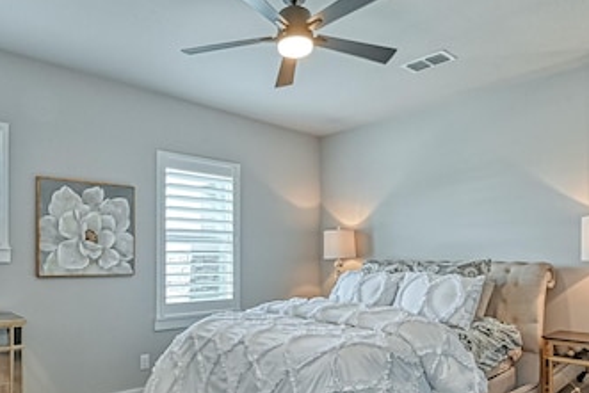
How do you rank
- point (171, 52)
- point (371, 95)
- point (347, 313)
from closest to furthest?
point (347, 313)
point (171, 52)
point (371, 95)

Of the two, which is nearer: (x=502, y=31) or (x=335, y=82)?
(x=502, y=31)

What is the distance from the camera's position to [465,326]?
325 centimetres

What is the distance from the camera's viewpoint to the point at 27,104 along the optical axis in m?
3.59

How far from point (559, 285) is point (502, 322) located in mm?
595

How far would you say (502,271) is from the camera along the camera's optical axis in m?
3.82

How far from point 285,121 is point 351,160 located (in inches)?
34.4

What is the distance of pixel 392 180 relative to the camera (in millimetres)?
5032

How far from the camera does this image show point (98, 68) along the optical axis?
381cm

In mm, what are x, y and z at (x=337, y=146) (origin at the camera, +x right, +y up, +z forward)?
(486, 551, 5623)

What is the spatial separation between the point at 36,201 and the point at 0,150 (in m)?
0.42

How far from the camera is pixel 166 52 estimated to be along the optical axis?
3.51 m

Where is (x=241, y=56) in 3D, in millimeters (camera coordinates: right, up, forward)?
(-390, 993, 3552)

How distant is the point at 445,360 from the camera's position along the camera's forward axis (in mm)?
2560

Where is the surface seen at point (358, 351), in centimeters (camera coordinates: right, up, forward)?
(31, -77, 229)

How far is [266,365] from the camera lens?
2431 millimetres

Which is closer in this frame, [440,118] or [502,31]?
[502,31]

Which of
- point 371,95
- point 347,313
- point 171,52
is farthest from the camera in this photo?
point 371,95

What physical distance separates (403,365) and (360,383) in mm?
326

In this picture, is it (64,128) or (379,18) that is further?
(64,128)

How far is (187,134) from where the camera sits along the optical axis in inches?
178

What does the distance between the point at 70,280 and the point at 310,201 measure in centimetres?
283

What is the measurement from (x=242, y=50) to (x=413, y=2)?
1.20m
